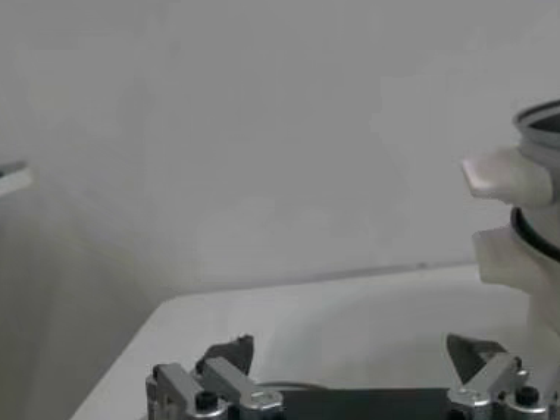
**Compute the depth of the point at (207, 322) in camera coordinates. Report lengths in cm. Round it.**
59 centimetres

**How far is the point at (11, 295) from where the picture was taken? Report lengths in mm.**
738 millimetres

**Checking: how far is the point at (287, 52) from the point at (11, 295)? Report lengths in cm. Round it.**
53 centimetres

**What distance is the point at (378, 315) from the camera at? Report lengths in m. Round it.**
0.53 metres

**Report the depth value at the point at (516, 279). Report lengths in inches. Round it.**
11 inches

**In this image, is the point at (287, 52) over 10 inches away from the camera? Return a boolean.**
true

